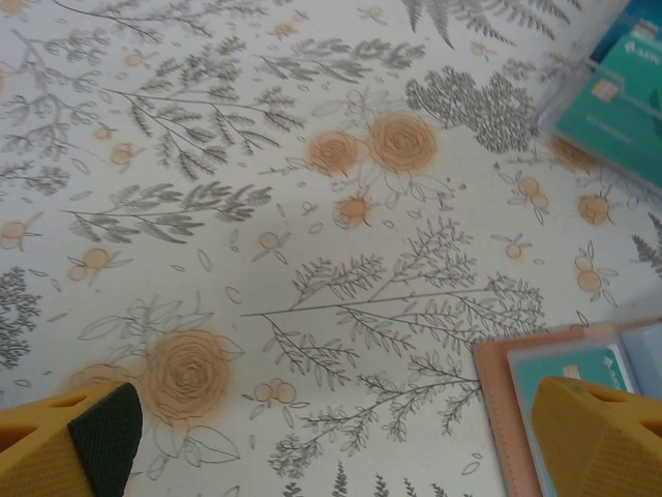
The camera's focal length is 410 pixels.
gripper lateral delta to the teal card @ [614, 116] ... right: 15.7 cm
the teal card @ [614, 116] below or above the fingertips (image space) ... above
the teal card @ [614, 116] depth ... 22.5 cm
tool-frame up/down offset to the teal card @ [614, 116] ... up: 4.2 cm
